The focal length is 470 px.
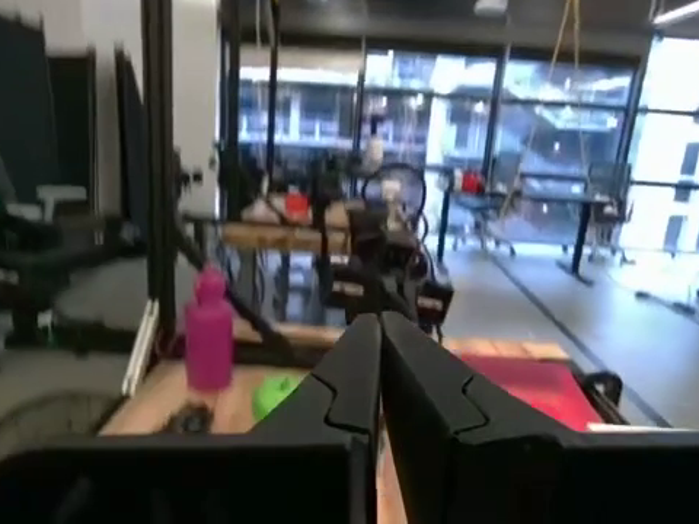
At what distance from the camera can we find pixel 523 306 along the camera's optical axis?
3756 millimetres

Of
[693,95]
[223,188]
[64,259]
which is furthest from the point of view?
[693,95]

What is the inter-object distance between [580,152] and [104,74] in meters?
4.452

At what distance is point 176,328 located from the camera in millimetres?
809

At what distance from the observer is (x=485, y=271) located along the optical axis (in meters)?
4.643

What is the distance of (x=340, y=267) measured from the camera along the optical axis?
2.043 ft

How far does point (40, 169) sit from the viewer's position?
9.169 ft

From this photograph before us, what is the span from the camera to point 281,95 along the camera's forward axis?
4.788 meters

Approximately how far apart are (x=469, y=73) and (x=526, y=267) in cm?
204.2

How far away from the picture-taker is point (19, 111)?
8.456 ft

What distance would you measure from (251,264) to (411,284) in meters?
1.542

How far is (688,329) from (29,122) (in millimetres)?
4615

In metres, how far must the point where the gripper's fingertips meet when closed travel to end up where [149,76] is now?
0.720

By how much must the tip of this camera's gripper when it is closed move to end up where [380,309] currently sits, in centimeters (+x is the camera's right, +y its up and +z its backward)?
(3.2, -4.4, -51.8)

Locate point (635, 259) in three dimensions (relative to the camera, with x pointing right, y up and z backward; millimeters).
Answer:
(3025, 23, -5037)

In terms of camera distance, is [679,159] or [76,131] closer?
[76,131]

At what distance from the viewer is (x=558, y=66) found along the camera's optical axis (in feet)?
15.634

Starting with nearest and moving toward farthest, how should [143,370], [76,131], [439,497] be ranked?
[439,497] → [143,370] → [76,131]

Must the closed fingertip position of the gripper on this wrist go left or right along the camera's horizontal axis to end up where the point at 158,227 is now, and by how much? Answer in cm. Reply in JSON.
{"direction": "left", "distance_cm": 31.3}

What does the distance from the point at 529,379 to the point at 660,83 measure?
17.093 ft

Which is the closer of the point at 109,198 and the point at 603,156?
the point at 109,198

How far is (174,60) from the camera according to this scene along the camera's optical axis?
0.712m

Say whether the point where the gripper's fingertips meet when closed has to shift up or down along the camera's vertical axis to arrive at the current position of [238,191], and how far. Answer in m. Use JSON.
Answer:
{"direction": "up", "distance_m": 0.371}

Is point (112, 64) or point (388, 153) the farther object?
point (388, 153)

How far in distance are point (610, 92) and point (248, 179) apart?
4.134 meters

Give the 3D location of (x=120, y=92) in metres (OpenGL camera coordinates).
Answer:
(-1.764, 1.303, -3.592)

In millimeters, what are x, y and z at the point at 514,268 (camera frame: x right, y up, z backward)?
(1672, -66, -4837)
